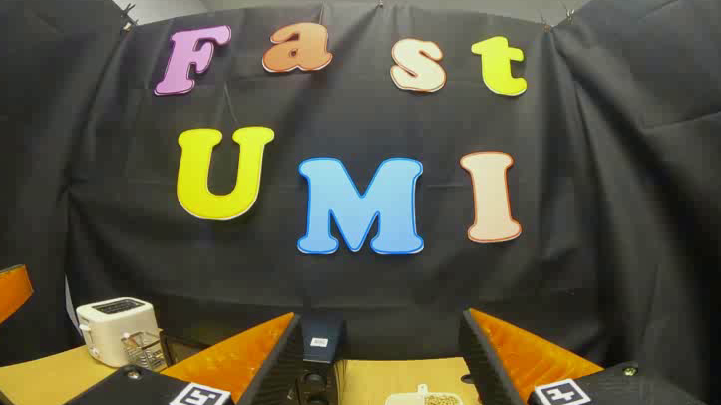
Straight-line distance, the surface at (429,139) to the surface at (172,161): 795 millimeters.
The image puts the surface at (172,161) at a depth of 880 millimeters.
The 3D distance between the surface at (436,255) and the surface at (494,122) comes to 485 millimeters.
